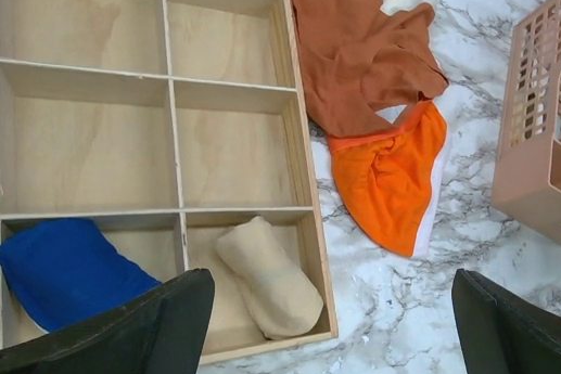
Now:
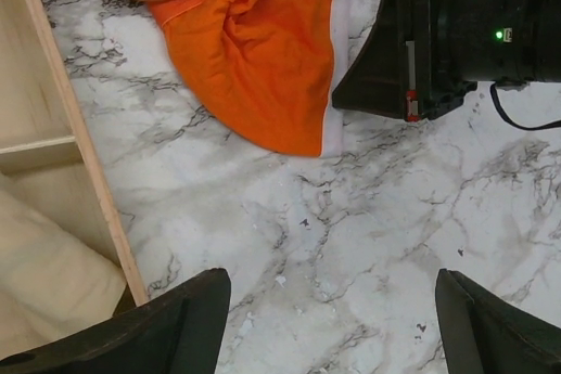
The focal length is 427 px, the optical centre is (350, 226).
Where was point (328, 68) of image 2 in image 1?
[426, 200]
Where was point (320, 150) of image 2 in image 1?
[411, 253]
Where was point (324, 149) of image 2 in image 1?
[414, 253]
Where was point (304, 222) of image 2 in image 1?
[389, 302]
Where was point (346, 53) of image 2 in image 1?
[438, 193]
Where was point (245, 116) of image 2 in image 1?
[369, 218]
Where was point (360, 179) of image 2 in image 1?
[432, 281]
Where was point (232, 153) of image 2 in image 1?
[353, 240]
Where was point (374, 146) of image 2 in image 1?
[445, 261]
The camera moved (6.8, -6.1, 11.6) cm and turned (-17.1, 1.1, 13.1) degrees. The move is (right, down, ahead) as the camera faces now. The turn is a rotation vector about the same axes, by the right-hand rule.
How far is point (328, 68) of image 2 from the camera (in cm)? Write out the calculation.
Match in image 1: (426, 200)
Lens distortion: small
With the camera's turn undone = (426, 200) rotated by (17.1, -1.1, -13.1) degrees = (399, 50)
Parallax in x = 399 − 328 = 71 px
Pixels from centre = 399 − 350 = 49 px
Depth = (focal length × move right − pixels from centre × move ahead) / parallax = (427 × 6.8 − 49 × 11.6) / 71 = (2903.6 − 568.4) / 71 = 2335.2 / 71 = 32.9 cm
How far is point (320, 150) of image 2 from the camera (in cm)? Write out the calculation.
Match in image 1: (411, 253)
Lens distortion: small
With the camera's turn undone = (411, 253) rotated by (17.1, -1.1, -13.1) degrees = (394, 111)
Parallax in x = 394 − 320 = 74 px
Pixels from centre = 394 − 350 = 44 px
Depth = (focal length × move right − pixels from centre × move ahead) / parallax = (427 × 6.8 − 44 × 11.6) / 74 = (2903.6 − 510.4) / 74 = 2393.2 / 74 = 32.3 cm
